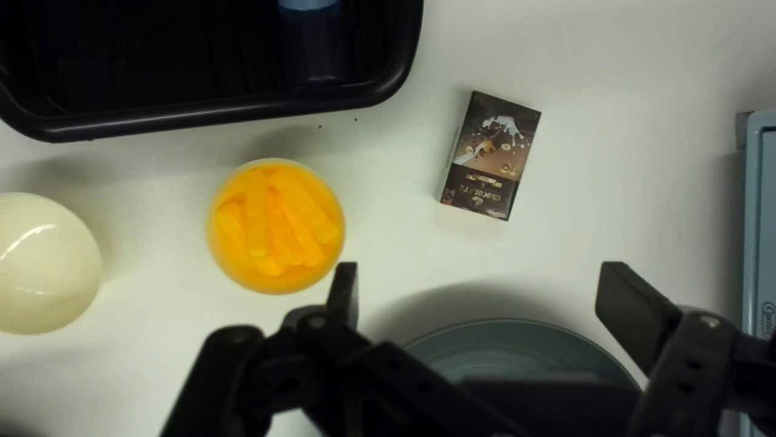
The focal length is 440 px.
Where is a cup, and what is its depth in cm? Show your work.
Pixel: (276, 227)
Endpoints: (231, 279), (319, 177)
Span in pixels = √((319 - 231)² + (279 - 177)²) = 135 px
Real span ≈ 7.7 cm
Depth = focal length · real span / span in pixels = 440 · 7.7 / 135 = 25.1 cm
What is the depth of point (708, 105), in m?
0.327
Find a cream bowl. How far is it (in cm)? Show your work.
Pixel: (42, 267)
Endpoints: (51, 199), (51, 331)
Span in pixels = 331 - 199 = 132 px
Real span ≈ 7.8 cm
Depth = focal length · real span / span in pixels = 440 · 7.8 / 132 = 26.0 cm
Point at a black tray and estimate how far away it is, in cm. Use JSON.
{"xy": [242, 103], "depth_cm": 25.2}
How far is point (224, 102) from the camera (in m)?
0.251
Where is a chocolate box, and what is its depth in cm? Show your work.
Pixel: (491, 158)
Endpoints: (471, 211), (506, 100)
Span in pixels = √((506 - 471)² + (211 - 100)²) = 116 px
Real span ≈ 7.5 cm
Depth = focal length · real span / span in pixels = 440 · 7.5 / 116 = 28.4 cm
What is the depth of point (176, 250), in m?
0.297
